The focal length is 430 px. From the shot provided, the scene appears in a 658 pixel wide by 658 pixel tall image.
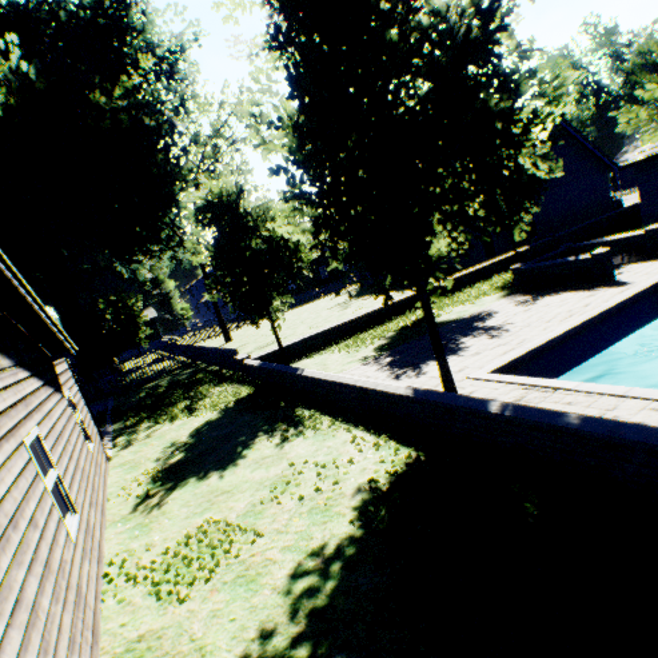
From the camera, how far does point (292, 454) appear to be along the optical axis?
875 cm

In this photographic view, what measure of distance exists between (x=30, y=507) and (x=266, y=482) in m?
4.06

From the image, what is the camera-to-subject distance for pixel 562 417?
5295 mm

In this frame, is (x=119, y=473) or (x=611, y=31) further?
(x=611, y=31)

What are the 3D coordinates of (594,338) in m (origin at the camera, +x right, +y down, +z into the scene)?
(7.00, 0.29, 11.69)

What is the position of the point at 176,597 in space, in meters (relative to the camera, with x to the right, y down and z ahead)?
(-2.02, 3.55, 5.32)

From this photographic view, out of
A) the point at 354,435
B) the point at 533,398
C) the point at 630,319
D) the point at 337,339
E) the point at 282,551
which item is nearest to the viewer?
the point at 282,551

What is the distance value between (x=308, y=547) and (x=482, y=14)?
7.44 metres

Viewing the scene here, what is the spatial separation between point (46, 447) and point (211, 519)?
2866 mm

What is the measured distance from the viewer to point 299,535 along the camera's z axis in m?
5.87

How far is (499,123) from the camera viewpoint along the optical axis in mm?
7410

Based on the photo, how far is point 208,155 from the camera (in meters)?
33.7

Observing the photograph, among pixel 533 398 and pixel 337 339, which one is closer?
pixel 533 398

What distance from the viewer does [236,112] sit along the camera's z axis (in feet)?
26.7

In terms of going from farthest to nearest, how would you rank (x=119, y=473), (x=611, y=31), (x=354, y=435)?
(x=611, y=31) > (x=119, y=473) > (x=354, y=435)

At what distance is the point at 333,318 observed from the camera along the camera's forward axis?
95.6 ft

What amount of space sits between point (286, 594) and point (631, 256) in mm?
17778

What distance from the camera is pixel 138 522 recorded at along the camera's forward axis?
25.6 feet

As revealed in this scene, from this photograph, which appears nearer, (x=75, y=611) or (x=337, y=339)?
(x=75, y=611)

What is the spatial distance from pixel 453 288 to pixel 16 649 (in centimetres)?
2230

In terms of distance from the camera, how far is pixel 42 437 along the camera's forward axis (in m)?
6.23

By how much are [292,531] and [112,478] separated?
23.4ft

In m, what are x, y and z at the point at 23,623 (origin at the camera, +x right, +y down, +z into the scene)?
(-2.56, 2.46, 3.28)
